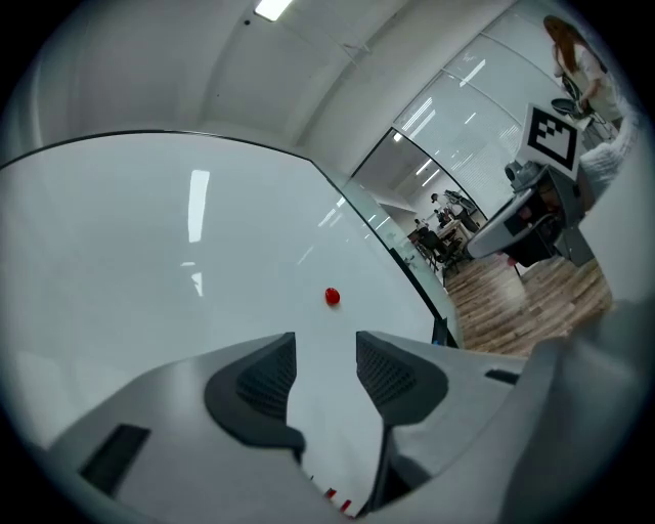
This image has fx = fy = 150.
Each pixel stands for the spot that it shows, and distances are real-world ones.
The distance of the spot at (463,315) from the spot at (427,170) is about 3539 mm.
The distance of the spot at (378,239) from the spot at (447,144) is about 1816 mm.
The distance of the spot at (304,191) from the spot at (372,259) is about 283 mm.
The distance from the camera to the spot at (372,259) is 435 mm.
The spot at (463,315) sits 1416 mm from the camera.
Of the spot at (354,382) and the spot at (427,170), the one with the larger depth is the spot at (427,170).
